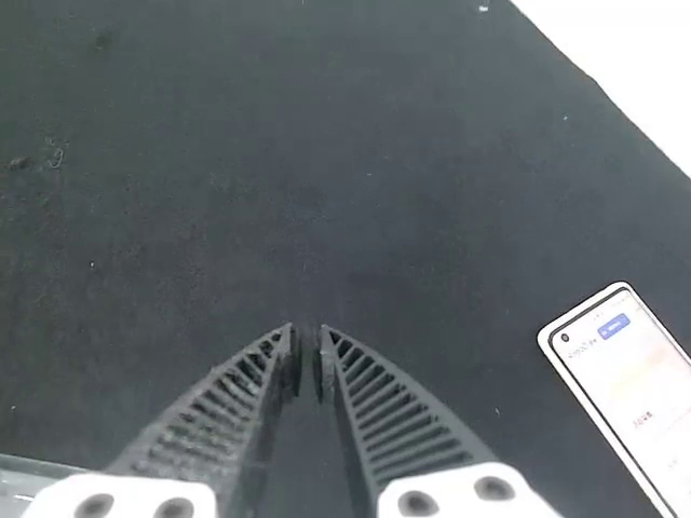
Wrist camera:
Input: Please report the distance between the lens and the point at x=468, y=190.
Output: It's about 32.0 cm away.
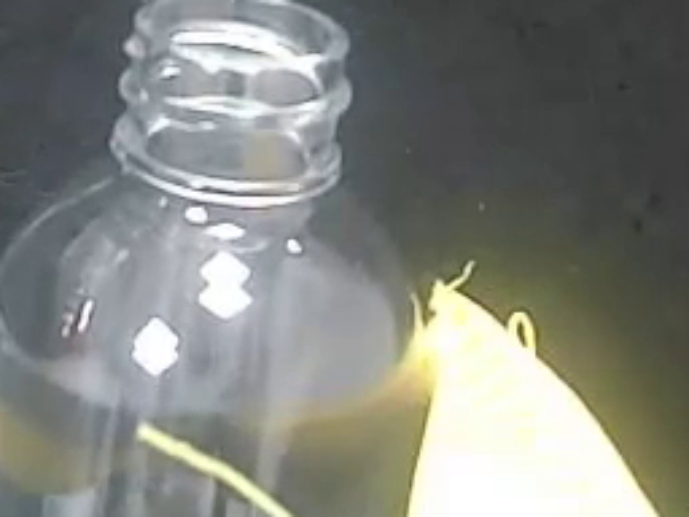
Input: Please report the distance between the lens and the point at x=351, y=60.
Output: It's about 21.4 cm away.
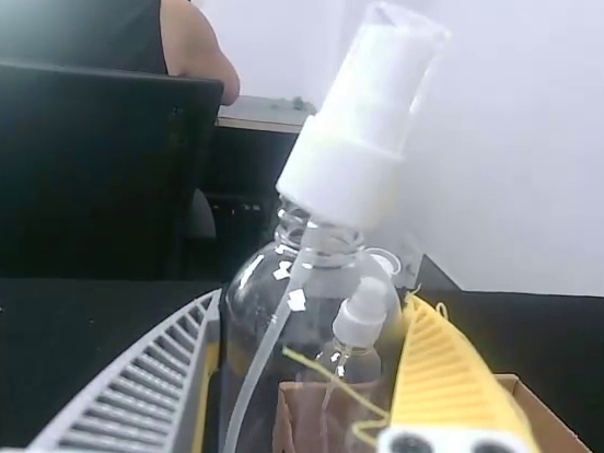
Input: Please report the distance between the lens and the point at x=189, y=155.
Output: It's about 70.1 cm away.
